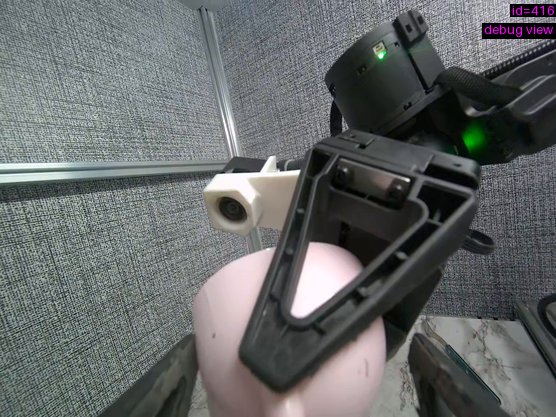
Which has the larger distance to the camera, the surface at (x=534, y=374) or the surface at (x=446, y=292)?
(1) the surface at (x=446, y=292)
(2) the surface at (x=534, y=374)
1
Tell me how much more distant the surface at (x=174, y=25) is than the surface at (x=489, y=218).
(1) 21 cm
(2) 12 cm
1
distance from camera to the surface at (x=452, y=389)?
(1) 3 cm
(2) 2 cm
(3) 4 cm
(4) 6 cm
4
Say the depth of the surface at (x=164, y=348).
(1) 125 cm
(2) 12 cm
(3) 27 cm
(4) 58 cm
4
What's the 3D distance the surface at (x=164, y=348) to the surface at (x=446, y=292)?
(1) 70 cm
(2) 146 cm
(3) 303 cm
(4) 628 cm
1
